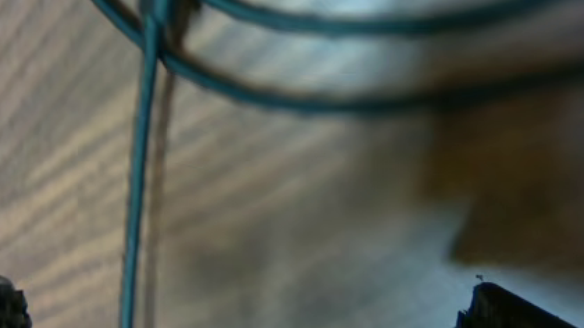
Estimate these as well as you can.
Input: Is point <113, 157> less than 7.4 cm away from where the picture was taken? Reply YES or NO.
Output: NO
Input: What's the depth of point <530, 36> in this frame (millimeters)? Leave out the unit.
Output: 96
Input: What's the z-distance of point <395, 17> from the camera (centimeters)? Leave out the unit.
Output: 10.3
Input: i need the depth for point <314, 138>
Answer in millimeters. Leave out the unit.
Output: 117
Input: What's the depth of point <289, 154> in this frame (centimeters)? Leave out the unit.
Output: 12.1
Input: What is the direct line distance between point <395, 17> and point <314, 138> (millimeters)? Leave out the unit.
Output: 35
